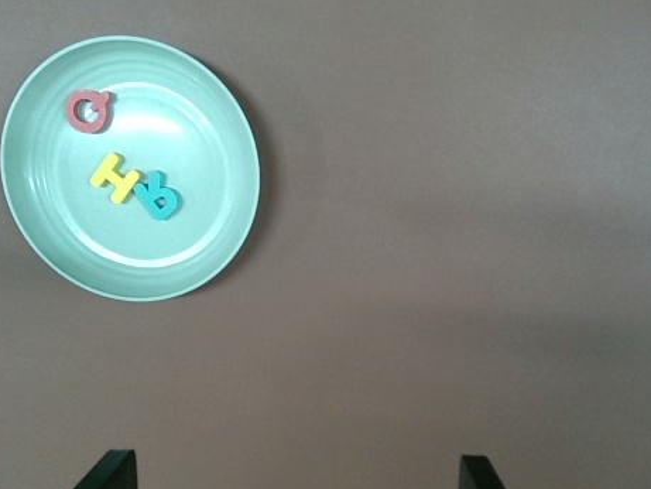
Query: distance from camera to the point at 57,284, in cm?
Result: ~46.3 centimetres
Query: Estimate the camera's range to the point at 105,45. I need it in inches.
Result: ~16.0 inches
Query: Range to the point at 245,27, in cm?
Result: ~42.3 centimetres
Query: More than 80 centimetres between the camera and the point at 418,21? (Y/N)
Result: N
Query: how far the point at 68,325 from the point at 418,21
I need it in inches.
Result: ~14.9 inches
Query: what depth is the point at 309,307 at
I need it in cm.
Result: ~46.3 centimetres
